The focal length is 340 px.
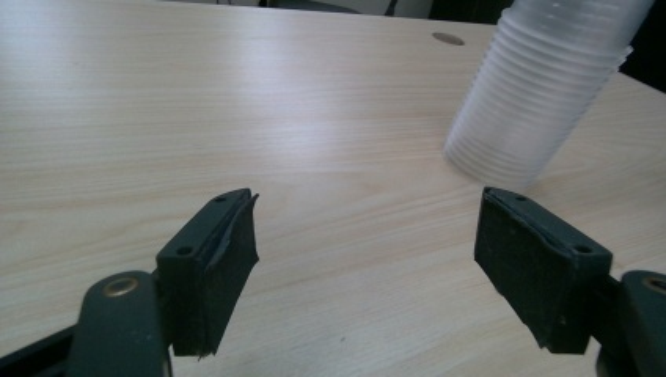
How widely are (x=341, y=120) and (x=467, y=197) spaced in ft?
0.362

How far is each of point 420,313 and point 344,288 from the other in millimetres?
36

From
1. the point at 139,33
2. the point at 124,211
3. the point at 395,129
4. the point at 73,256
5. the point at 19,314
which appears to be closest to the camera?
the point at 19,314

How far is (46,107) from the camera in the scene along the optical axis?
21.8 centimetres

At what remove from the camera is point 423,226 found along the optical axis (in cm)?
19.7

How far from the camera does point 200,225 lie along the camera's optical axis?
0.255ft

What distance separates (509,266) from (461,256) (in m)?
0.103

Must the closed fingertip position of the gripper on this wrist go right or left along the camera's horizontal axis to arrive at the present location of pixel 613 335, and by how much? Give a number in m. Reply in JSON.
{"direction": "right", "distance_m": 0.042}

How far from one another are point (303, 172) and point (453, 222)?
96 millimetres

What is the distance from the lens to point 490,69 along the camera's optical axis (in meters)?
0.207

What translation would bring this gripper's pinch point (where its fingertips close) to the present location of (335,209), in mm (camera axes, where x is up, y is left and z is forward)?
(-4, 8, 81)

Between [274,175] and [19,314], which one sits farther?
[274,175]

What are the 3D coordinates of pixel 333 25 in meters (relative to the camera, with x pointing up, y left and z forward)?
(0.211, -0.001, 0.440)

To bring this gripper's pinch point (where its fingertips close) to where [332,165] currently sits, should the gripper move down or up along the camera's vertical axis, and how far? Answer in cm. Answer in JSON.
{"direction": "up", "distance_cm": 2.3}

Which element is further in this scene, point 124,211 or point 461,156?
point 461,156

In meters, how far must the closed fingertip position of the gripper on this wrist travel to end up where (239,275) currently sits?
0.045

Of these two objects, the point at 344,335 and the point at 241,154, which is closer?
the point at 344,335

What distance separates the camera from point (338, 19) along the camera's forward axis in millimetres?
468

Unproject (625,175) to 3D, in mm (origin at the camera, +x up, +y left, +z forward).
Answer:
(11, -245, 283)

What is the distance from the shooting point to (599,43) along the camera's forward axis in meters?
0.171

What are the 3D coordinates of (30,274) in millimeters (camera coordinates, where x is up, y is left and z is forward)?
(-35, 123, 138)

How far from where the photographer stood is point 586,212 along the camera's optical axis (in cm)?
23.4

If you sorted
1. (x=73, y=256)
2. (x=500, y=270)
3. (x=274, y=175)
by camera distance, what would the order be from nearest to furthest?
1. (x=500, y=270)
2. (x=73, y=256)
3. (x=274, y=175)

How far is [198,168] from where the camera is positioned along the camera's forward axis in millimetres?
200

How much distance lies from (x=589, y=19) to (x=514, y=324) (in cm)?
15.2

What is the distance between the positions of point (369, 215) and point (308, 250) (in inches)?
1.75

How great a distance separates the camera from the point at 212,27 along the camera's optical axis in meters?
0.366
